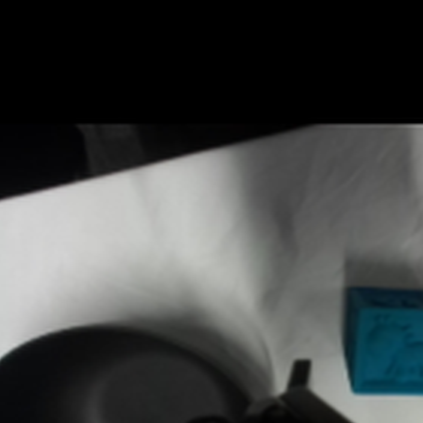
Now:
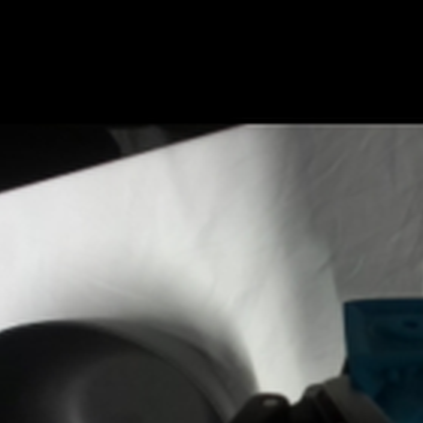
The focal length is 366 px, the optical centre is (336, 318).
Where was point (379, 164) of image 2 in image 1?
[393, 176]
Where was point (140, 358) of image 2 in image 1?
[161, 358]
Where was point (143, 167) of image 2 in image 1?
[167, 174]
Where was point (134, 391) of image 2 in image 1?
[154, 390]
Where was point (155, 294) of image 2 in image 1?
[177, 296]
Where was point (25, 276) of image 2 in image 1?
[43, 279]
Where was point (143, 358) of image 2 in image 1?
[164, 358]
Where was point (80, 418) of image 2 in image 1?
[98, 418]
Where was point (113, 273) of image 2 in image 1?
[135, 276]
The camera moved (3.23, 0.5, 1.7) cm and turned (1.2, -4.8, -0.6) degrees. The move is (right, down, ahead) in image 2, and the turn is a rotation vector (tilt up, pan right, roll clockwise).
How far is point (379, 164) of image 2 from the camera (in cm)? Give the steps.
Same point in image 1: (393, 176)
Lens distortion: small
With the camera's turn undone = (393, 176) rotated by (-1.2, 4.8, 0.6) degrees = (426, 183)
Disparity in x = 426 - 379 = 47 px
Pixels from centre = 426 - 336 = 90 px
Depth = (focal length * move right - pixels from centre * move ahead) / disparity = (366 * 3.23 - 90 * 1.7) / 47 = (1182.18 - 153) / 47 = 1029.18 / 47 = 21.9 cm
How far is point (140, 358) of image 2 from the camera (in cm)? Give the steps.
Same point in image 1: (161, 358)
Lens distortion: small
With the camera's turn undone = (161, 358) rotated by (-1.2, 4.8, 0.6) degrees = (197, 363)
Disparity in x = 197 - 140 = 57 px
Pixels from centre = 197 - 336 = -139 px
Depth = (focal length * move right - pixels from centre * move ahead) / disparity = (366 * 3.23 - (-139) * 1.7) / 57 = (1182.18 - (-236.3)) / 57 = 1418.48 / 57 = 24.9 cm
